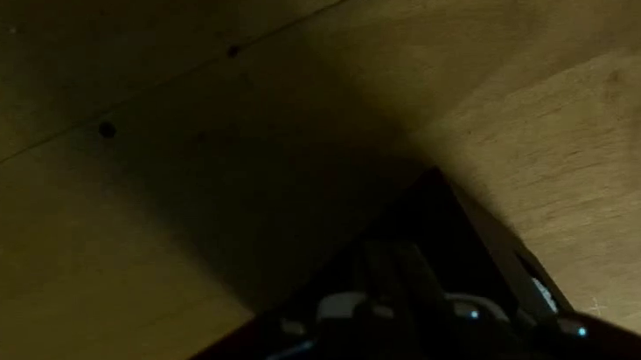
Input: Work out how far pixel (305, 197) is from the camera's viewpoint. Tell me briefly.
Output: Somewhere near 34.2cm.
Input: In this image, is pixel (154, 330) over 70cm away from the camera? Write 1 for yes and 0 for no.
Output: 0
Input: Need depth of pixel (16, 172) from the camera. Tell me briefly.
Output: Roughly 32.9cm from the viewpoint.
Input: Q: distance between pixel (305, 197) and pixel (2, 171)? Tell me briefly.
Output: They're about 16.2cm apart.
